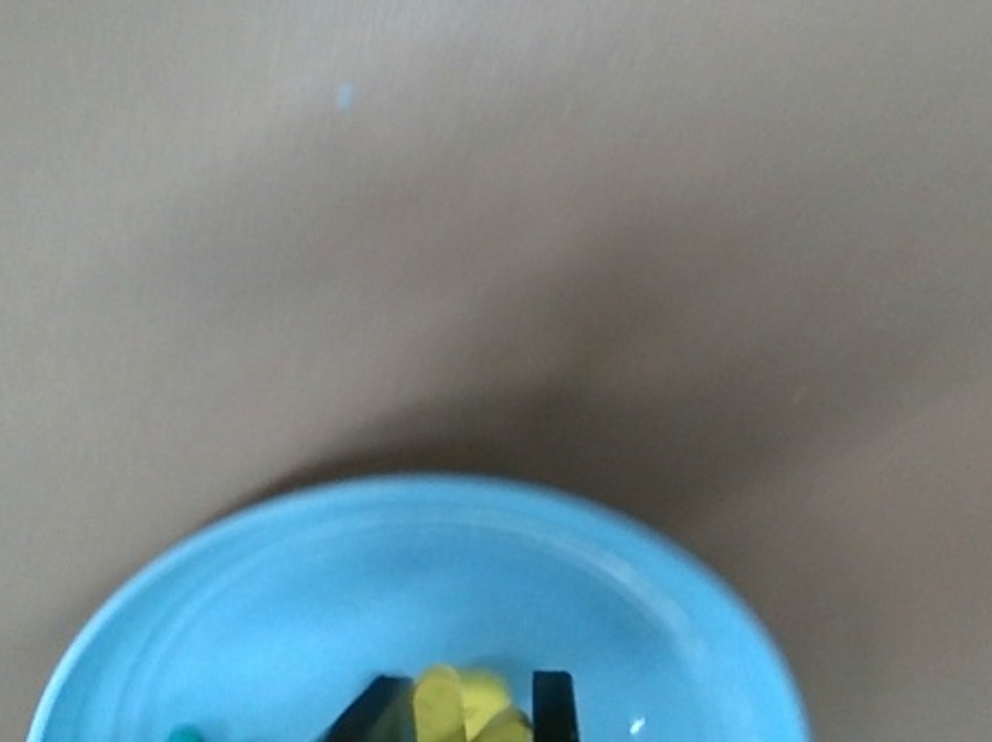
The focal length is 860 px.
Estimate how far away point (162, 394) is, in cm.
20.6
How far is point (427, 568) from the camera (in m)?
0.215
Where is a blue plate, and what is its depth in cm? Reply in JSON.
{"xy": [261, 623], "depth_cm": 21.8}
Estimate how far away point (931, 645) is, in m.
0.242
